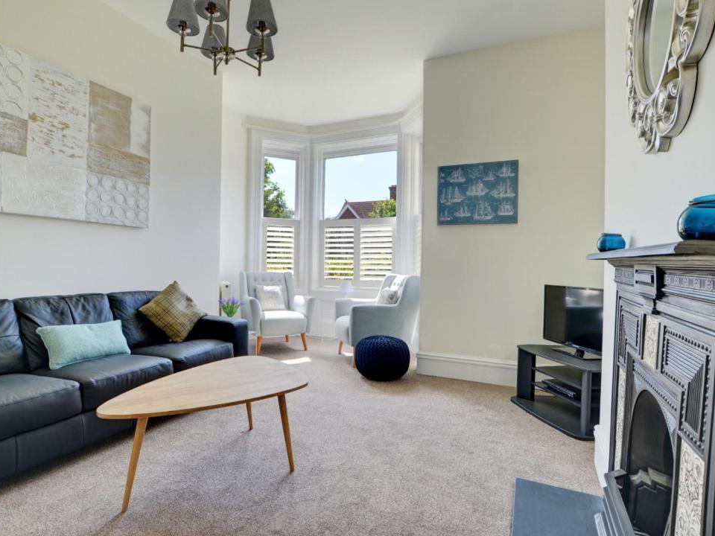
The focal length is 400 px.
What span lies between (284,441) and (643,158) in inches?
89.6

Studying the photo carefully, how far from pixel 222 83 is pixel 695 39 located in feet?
13.7

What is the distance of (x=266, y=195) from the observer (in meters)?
5.65

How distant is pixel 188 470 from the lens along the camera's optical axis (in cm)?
200

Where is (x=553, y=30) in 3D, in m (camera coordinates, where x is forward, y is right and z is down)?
(3.44, 1.69, -2.04)

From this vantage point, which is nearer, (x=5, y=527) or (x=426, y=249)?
(x=5, y=527)

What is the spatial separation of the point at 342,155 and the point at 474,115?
237 cm

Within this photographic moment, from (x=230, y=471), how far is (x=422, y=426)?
1243 millimetres

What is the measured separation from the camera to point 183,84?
374cm

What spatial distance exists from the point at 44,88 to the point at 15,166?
58 cm

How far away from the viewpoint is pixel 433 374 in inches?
152

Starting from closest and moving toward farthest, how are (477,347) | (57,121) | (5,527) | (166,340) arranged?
(5,527)
(57,121)
(166,340)
(477,347)

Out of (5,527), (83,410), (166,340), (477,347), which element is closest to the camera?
(5,527)

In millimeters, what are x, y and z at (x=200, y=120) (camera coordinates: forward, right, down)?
(3932, -1577, -1478)

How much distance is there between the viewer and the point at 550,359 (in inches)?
113

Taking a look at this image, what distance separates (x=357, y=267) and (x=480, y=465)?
142 inches

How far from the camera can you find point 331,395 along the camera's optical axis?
320 centimetres

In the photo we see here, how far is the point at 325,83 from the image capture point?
4.44 metres

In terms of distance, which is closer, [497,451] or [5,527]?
[5,527]

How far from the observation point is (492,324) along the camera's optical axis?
3.67 metres

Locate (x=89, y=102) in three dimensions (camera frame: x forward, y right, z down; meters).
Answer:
(2.88, -1.99, -1.23)

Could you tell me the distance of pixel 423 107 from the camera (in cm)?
393

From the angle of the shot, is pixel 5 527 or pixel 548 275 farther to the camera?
pixel 548 275
